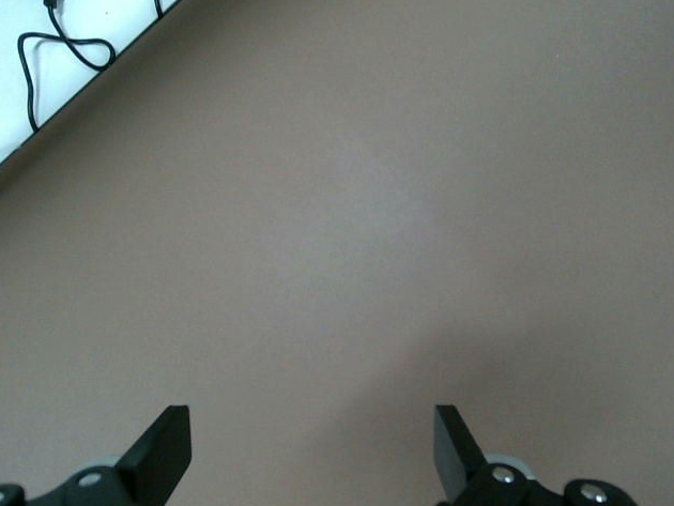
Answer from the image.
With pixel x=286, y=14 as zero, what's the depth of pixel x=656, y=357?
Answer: -0.079 m.
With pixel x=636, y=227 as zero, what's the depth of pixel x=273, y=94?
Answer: 0.065 m.
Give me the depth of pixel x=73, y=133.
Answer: 0.529 m.
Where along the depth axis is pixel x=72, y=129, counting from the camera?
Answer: 0.530 m.
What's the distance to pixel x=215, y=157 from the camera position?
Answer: 0.500 m.
